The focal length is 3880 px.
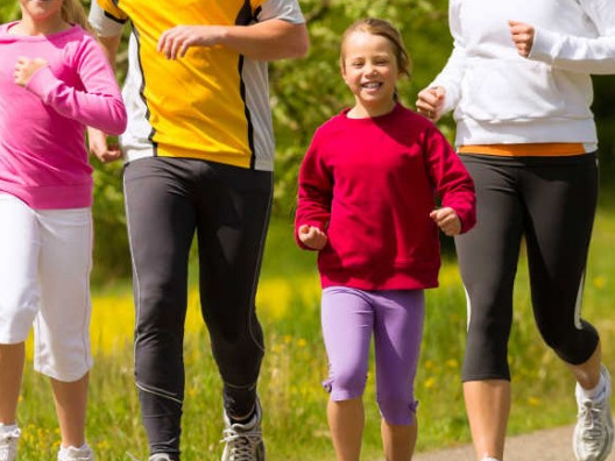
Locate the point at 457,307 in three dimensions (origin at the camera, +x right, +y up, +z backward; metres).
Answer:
(0.89, -0.46, -23.01)

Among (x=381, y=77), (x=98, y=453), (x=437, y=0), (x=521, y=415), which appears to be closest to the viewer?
(x=381, y=77)

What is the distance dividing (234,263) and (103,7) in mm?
985

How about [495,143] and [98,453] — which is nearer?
[495,143]

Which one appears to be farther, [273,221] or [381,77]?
[273,221]

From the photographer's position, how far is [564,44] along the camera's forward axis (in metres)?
12.2

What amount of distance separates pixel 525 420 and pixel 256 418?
692cm

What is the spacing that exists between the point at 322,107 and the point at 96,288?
965 inches

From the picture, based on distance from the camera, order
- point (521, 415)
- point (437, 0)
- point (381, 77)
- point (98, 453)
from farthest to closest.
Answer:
point (437, 0) → point (521, 415) → point (98, 453) → point (381, 77)

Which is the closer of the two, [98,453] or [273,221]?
[98,453]

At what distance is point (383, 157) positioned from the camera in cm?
1182

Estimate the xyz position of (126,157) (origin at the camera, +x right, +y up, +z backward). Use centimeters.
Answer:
(-59, 24, -1266)

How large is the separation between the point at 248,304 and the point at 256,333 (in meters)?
0.28

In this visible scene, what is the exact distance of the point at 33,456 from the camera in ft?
48.2

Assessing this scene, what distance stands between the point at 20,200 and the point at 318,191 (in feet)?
3.06

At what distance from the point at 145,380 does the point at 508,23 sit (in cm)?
165

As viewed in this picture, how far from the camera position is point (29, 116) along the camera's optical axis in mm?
12121

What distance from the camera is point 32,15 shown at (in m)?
12.4

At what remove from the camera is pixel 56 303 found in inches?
482

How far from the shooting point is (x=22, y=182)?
12.1 meters

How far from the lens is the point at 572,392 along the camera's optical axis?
2160cm

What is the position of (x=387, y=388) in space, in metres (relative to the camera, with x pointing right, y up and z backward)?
(0.25, -0.49, -11.94)

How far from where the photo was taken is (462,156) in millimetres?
12791
